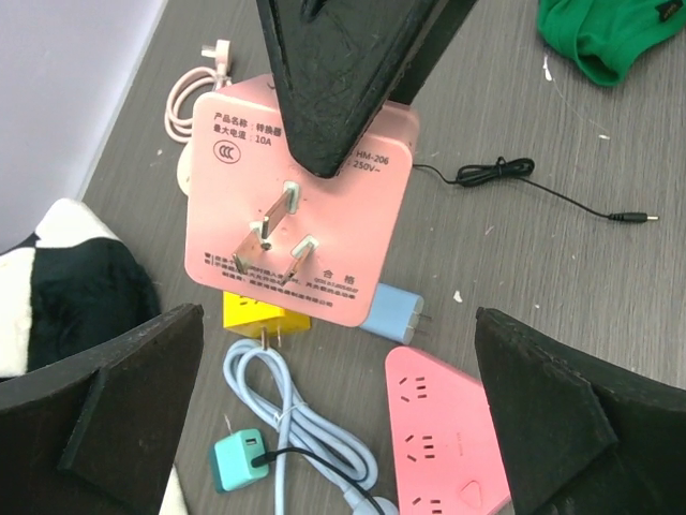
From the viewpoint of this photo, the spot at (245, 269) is 12.8 cm away.
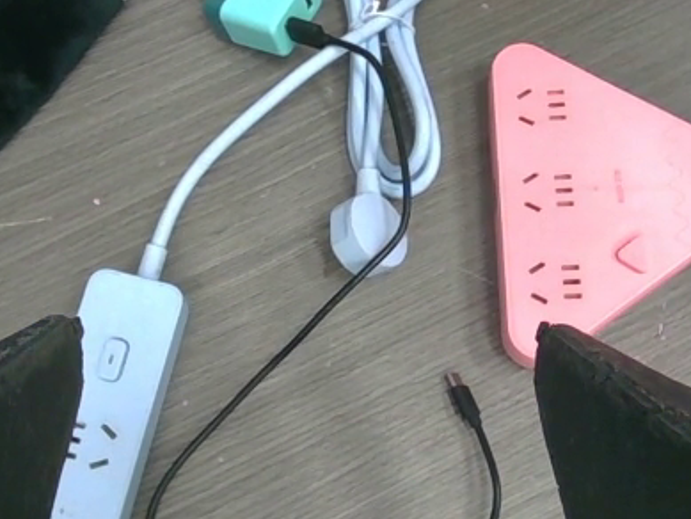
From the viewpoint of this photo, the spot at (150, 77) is 38.8 cm away.
